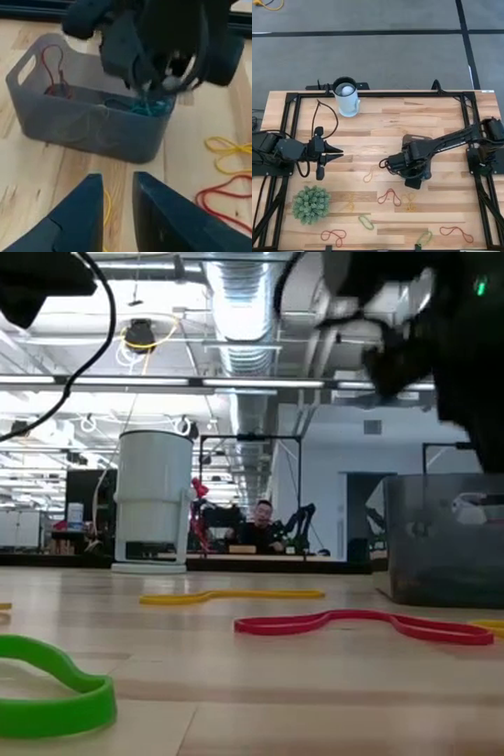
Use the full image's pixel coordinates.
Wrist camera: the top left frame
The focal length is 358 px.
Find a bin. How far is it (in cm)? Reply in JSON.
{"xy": [88, 116], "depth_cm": 39.4}
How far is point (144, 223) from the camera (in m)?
0.090
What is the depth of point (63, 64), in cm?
52.1
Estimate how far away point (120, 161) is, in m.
0.434
